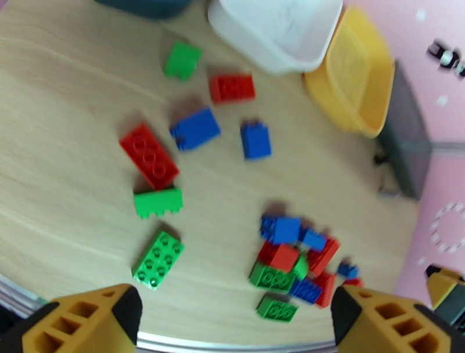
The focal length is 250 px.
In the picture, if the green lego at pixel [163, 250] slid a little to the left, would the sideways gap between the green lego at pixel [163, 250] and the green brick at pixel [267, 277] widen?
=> Yes
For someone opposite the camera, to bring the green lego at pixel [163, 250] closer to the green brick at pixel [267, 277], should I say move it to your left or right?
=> Left
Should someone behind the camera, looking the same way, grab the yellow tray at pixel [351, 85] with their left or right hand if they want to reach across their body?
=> Left
